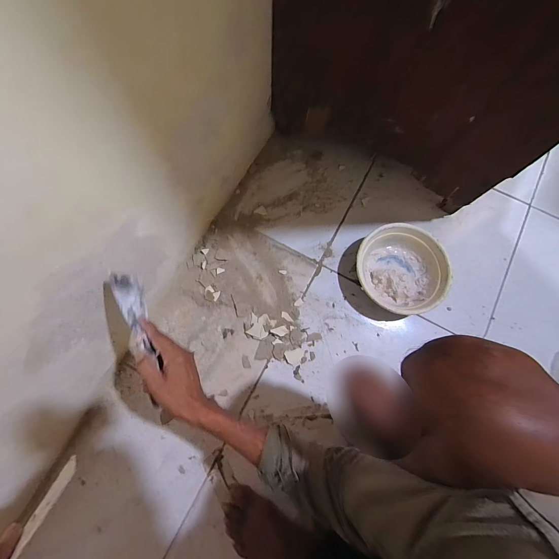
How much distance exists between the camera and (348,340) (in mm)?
629

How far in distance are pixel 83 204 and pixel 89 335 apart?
0.745 ft

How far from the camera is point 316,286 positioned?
2.153 feet

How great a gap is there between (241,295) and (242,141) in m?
0.34

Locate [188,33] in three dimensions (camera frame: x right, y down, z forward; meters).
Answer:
(-0.114, -0.310, 0.358)

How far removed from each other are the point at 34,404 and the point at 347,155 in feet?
2.64

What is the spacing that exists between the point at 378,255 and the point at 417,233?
95 mm

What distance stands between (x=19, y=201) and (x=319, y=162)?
2.075 feet

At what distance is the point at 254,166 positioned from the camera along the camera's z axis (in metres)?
0.73

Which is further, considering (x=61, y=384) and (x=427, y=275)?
(x=427, y=275)

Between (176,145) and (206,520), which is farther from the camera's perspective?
(206,520)

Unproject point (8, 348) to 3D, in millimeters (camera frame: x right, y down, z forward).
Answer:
(-311, 79, 326)

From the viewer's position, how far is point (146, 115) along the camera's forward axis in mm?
357

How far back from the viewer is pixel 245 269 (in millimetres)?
661

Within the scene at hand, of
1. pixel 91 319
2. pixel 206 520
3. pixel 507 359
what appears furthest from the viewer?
pixel 206 520

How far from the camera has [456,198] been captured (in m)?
0.66

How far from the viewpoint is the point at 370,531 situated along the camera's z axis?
28.6 cm

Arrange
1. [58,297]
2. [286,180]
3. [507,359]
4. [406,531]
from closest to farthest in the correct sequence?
[507,359] < [406,531] < [58,297] < [286,180]

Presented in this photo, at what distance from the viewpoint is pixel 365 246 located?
0.63 m

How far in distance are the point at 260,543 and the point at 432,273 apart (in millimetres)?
636

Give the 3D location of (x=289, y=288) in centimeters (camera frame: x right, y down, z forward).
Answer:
(2.4, 2.2, 65.3)

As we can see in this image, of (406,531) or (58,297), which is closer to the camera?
(406,531)

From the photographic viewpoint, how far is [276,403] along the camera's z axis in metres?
0.59
